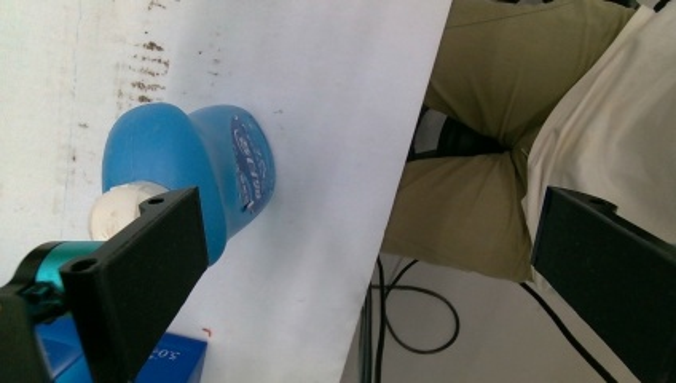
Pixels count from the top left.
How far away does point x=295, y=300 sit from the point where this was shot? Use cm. 34.6
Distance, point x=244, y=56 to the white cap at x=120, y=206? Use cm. 22.1
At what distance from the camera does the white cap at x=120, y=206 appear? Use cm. 11.3
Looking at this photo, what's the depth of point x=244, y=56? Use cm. 29.8
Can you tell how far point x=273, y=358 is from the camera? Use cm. 35.8
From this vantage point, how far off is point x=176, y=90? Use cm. 30.1
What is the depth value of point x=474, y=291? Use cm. 108.3
